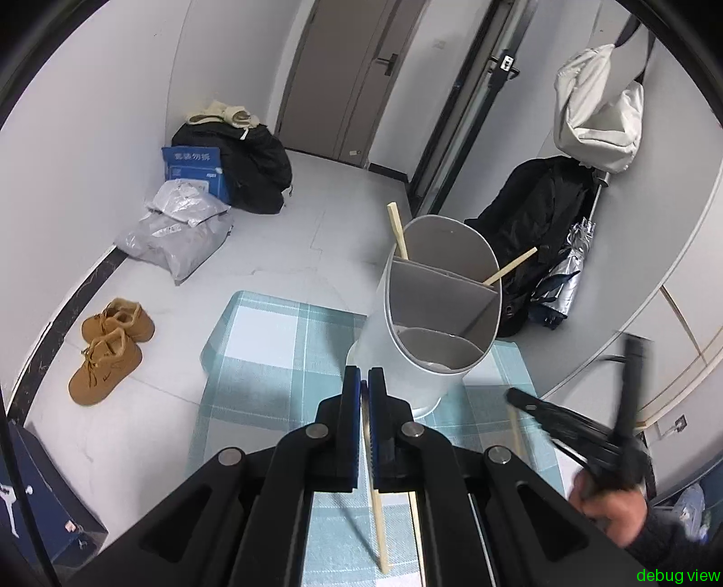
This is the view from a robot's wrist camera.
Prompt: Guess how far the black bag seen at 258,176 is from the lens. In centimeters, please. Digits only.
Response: 105.3

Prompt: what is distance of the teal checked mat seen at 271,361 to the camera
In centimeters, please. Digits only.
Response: 28.2

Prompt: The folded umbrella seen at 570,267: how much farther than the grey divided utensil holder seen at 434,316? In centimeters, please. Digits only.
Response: 13.7

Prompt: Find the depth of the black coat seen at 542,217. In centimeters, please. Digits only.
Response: 39.1

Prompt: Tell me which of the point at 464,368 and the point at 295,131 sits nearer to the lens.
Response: point at 464,368

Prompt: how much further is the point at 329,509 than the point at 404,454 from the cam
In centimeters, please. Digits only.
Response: 12.1

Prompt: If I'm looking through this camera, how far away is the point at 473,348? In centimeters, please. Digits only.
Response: 22.2

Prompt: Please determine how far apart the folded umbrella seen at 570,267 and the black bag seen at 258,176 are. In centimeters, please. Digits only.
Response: 116.2

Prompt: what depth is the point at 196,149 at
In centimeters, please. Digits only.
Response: 82.7

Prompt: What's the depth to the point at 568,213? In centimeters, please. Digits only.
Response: 38.2

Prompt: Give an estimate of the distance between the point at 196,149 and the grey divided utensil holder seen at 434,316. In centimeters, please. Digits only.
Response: 111.5

